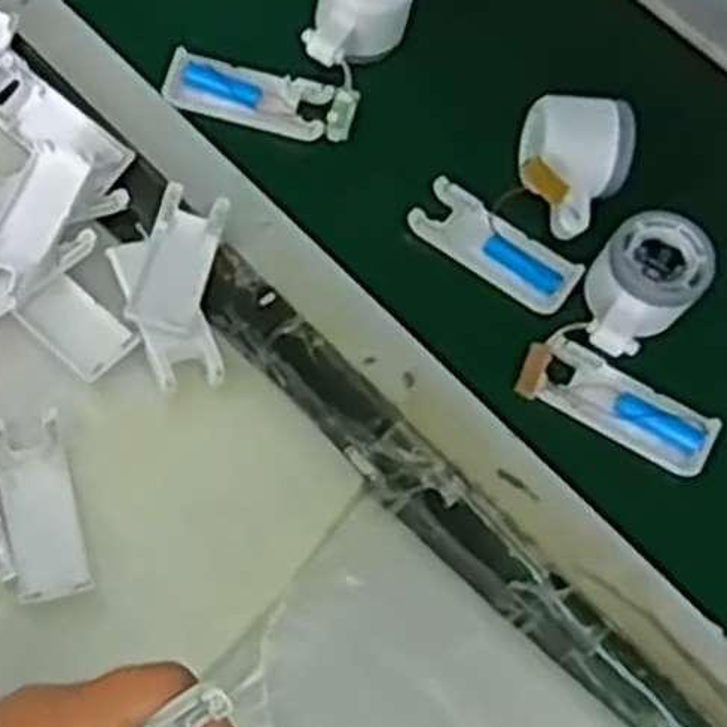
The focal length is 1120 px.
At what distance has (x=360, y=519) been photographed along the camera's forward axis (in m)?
0.62

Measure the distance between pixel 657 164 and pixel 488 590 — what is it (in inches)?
16.95

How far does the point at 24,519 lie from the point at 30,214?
179mm

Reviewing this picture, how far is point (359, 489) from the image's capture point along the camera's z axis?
62.7 centimetres

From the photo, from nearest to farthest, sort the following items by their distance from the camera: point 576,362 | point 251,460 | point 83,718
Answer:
1. point 83,718
2. point 251,460
3. point 576,362

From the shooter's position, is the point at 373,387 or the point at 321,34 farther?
the point at 321,34

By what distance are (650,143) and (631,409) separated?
1.032 ft

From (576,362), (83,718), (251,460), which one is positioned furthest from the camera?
(576,362)

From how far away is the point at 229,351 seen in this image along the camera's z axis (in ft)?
2.09

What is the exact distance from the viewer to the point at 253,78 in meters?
0.73

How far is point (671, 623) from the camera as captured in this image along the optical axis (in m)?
0.63

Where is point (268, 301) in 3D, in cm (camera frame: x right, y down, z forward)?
(-5.8, -3.7, 67.3)

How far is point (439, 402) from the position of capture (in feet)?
2.17

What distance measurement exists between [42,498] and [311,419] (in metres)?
0.16

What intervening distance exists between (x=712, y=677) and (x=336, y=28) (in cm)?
44.2

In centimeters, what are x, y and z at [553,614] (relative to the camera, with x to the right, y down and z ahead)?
(10.1, 13.7, 62.5)

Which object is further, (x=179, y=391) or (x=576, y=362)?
(x=576, y=362)

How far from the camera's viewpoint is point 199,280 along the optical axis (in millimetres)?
643

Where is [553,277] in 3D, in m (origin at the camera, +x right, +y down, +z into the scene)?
(0.112, -0.051, 0.713)

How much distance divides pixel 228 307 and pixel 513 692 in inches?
10.56

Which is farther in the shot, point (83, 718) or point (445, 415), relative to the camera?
point (445, 415)

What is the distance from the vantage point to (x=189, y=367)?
62.6 centimetres

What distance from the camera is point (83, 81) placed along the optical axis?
0.73m
